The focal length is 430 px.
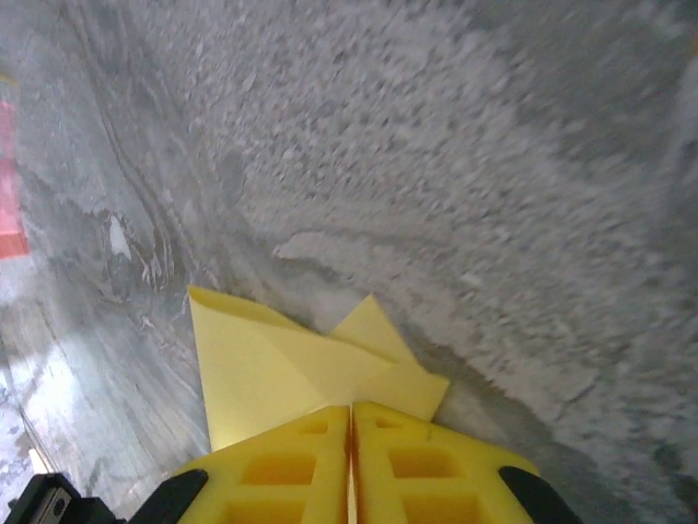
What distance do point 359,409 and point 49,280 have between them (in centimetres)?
29.3

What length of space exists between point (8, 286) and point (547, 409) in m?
0.53

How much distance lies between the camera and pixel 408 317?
8.0 cm

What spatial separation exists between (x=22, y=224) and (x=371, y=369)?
1.124 feet

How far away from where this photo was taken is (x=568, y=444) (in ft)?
0.21

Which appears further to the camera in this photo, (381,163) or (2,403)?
(2,403)

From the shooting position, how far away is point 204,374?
0.430ft

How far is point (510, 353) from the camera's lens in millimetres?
67

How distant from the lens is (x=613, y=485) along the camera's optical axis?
0.06 meters

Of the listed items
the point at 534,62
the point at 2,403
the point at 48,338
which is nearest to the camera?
the point at 534,62

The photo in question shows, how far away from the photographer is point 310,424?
8.0cm

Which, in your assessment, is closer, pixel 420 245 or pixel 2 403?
pixel 420 245

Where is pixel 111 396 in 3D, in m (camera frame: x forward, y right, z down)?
(0.244, -0.137, 0.078)

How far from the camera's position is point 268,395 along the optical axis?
112mm

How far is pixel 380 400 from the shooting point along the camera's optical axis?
3.48 inches

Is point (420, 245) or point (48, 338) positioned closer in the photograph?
point (420, 245)

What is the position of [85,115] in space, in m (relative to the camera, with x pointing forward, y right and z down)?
(0.175, -0.109, -0.061)

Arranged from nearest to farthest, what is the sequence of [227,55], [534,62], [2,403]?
[534,62] → [227,55] → [2,403]

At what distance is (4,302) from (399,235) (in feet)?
1.89

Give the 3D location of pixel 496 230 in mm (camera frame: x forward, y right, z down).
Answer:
(64, 22, -5)

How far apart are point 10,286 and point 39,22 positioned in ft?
1.13

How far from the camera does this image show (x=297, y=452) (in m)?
0.07
